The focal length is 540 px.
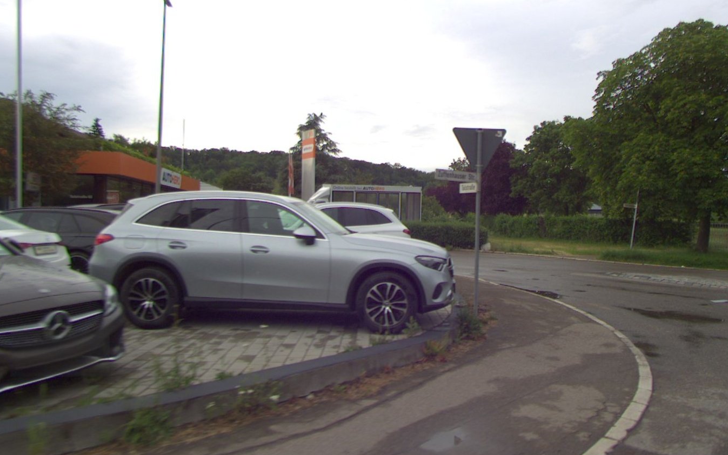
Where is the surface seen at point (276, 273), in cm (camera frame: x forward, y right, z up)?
(641, -103, -52)

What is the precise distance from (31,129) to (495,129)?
25.2m

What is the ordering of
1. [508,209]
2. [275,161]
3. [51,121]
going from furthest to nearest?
[275,161] > [508,209] > [51,121]

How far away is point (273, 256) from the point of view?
642 centimetres

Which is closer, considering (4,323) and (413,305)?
(4,323)

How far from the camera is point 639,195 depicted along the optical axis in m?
22.1

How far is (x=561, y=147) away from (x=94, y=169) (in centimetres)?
3765

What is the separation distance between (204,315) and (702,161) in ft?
66.3

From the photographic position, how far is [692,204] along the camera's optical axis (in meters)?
21.4

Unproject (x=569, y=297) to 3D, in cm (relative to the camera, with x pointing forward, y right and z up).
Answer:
(1082, 423, -138)

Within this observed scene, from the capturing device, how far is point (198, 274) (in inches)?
256

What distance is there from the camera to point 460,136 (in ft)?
26.5

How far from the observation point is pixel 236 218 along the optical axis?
21.7 ft

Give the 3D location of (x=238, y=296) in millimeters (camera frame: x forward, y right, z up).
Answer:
(6473, -1502, -798)

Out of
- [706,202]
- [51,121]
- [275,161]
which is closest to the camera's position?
[706,202]

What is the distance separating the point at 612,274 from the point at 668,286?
252cm

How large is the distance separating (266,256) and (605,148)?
22559 millimetres

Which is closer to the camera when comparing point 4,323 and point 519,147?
point 4,323

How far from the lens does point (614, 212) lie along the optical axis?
1489 inches

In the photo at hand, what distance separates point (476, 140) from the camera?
8186 mm

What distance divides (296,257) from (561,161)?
45.9 metres

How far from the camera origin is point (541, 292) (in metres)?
11.5

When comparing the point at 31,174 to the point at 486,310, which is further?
the point at 31,174
